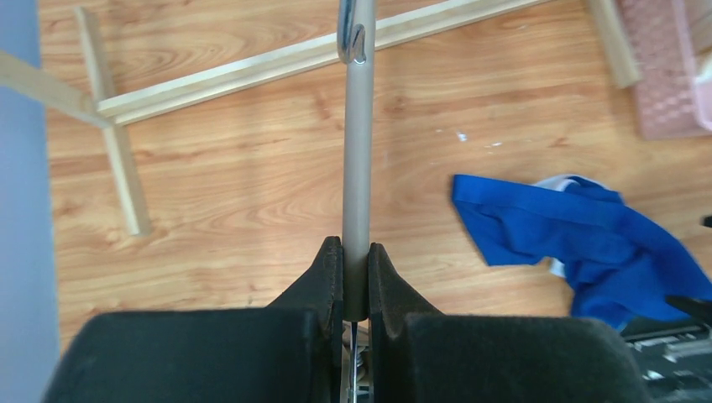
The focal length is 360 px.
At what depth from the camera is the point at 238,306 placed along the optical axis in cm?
40.1

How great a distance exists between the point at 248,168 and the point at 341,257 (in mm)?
324

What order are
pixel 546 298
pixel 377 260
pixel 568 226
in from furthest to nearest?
pixel 546 298 > pixel 568 226 > pixel 377 260

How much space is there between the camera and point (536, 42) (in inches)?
16.89

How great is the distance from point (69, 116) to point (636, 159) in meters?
0.664

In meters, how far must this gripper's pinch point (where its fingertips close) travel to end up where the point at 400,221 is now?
0.264

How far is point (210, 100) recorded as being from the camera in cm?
42.1

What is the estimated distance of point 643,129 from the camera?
41.9 centimetres

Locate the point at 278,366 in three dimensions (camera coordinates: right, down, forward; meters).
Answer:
(-0.008, 0.015, 0.035)

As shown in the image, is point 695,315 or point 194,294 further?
point 194,294

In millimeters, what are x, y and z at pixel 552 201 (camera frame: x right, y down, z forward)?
(198, -3, 377)

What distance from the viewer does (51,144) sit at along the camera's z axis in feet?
1.366

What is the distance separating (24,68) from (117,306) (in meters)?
0.249

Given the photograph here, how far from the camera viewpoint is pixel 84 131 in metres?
0.417

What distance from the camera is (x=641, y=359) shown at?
0.398 m

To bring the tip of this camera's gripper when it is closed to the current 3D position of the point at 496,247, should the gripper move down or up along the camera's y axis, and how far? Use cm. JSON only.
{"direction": "down", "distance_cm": 2.7}

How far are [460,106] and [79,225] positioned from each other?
0.459m

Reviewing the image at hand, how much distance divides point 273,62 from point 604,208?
37.8 centimetres

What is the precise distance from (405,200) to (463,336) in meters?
0.381

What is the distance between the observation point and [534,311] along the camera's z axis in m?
0.402

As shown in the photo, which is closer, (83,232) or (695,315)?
(695,315)

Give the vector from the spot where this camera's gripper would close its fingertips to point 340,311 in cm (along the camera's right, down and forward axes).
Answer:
(-0.4, 0.5, -6.9)

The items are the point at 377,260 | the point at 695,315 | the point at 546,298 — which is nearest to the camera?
the point at 377,260

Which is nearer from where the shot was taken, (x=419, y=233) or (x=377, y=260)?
(x=377, y=260)

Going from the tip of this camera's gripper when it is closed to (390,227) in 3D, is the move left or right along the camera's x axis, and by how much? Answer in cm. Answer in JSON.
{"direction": "right", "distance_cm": 3.2}

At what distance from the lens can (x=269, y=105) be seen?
0.421m

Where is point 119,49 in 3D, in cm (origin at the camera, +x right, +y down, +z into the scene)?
(-28.9, -18.6, 42.6)
